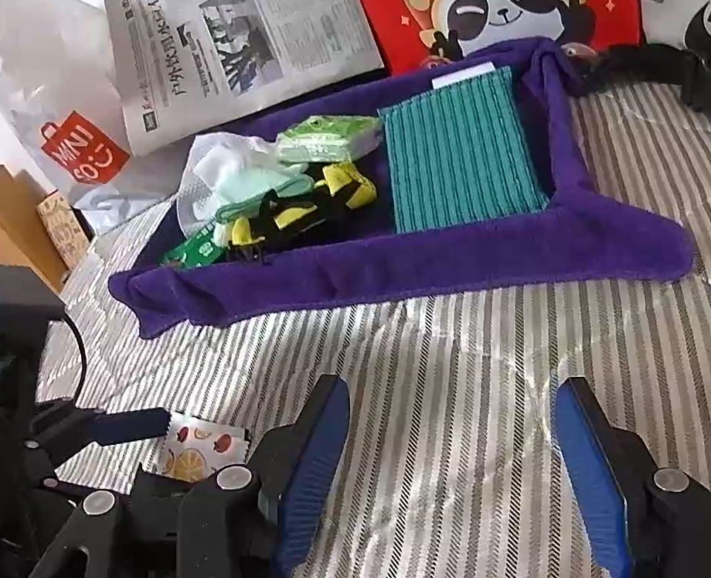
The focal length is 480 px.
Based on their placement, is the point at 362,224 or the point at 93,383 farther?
the point at 93,383

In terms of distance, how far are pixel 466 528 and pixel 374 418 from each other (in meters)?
0.071

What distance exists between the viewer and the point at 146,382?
322mm

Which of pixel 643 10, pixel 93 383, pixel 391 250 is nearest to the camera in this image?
pixel 391 250

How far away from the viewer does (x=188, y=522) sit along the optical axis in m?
0.071

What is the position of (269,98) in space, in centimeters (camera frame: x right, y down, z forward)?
(-9.0, -18.1, 43.3)

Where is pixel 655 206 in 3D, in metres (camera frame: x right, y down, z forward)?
(0.165, -0.045, 0.224)

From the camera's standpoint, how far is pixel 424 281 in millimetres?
249

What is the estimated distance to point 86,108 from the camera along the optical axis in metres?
0.406

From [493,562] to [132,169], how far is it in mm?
497

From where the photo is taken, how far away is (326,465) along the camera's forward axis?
99 millimetres

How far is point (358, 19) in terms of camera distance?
0.364 meters

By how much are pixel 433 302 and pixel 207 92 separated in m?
0.335

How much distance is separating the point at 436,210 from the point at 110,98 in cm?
36.9

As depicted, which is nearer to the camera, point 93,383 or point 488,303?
point 488,303

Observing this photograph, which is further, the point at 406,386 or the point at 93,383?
the point at 93,383

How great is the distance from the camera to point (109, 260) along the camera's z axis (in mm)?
496

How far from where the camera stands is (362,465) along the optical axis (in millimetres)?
210

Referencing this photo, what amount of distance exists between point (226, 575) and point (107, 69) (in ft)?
1.623

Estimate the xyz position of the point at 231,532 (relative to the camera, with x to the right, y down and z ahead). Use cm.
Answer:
(-2.2, 3.9, 6.9)

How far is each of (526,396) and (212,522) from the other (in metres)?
0.158

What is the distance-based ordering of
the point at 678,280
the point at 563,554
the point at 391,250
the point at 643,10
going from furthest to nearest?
the point at 643,10 → the point at 391,250 → the point at 678,280 → the point at 563,554

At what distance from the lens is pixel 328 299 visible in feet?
0.913
